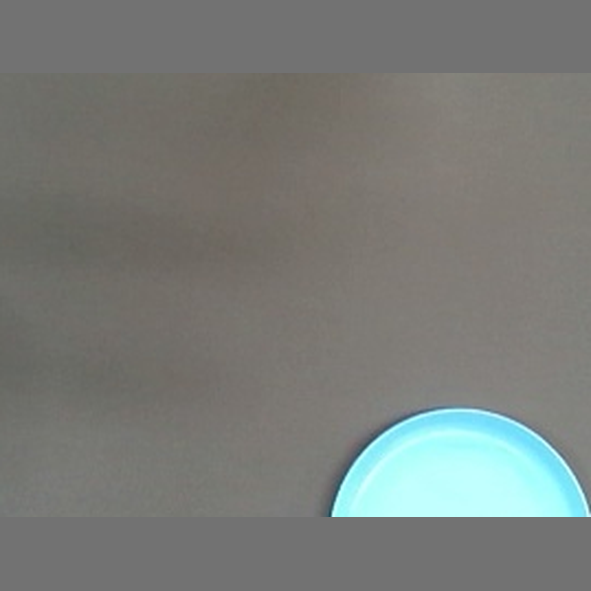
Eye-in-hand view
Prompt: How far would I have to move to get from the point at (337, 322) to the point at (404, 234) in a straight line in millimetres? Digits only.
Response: 88

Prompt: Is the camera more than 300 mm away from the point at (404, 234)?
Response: Yes.

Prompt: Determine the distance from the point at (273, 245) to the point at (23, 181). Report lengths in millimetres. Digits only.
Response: 202

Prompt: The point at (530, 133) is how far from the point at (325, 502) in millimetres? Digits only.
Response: 335

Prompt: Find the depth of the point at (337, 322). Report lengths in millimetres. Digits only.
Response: 644

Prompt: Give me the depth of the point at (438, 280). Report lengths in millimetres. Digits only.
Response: 650

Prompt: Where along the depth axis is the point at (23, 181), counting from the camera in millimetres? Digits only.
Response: 681

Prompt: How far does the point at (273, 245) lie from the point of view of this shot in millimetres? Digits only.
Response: 661

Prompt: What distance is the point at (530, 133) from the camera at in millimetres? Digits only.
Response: 681

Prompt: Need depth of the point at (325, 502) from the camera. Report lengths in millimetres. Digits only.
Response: 608

